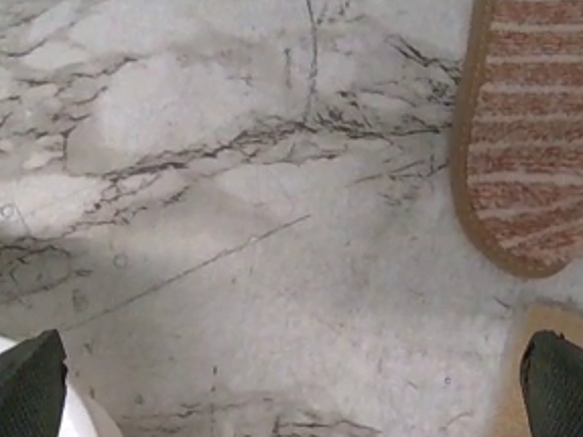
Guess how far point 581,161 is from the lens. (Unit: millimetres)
Approximately 275 mm.

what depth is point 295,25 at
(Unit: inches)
13.0 in from the camera.

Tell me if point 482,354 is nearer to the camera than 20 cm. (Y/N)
N.

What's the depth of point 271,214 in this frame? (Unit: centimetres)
30.8 cm, roughly.

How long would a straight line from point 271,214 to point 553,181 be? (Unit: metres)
About 0.104 m, straight-line.

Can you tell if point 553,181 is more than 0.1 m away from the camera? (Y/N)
Y.

